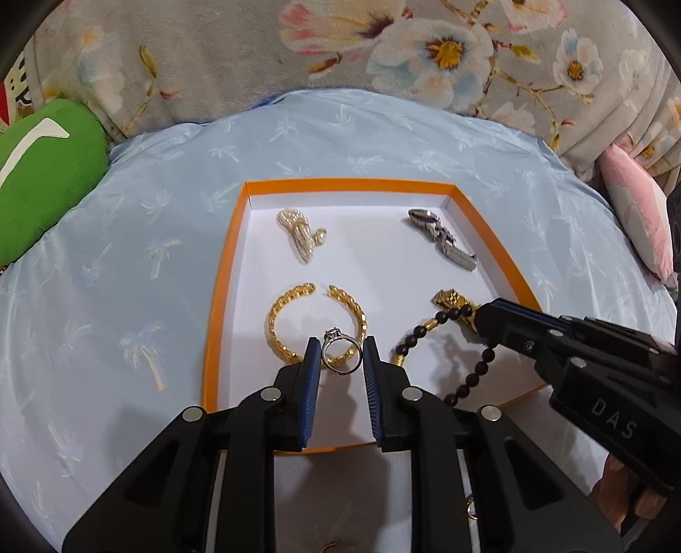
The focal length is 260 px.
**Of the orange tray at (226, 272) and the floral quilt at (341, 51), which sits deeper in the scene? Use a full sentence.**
Between the orange tray at (226, 272) and the floral quilt at (341, 51), the object deeper in the scene is the floral quilt.

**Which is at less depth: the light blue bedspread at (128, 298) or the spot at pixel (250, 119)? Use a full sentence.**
Of the light blue bedspread at (128, 298) and the spot at pixel (250, 119), the camera is closer to the light blue bedspread at (128, 298).

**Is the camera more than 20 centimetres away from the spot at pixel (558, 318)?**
no

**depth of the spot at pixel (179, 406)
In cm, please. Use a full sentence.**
From where the picture was taken, the spot at pixel (179, 406) is about 11.7 centimetres away.

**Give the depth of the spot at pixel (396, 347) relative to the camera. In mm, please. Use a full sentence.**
The spot at pixel (396, 347) lies at roughly 155 millimetres from the camera.

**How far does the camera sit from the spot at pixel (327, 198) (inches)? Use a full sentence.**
The spot at pixel (327, 198) is at a depth of 9.2 inches.

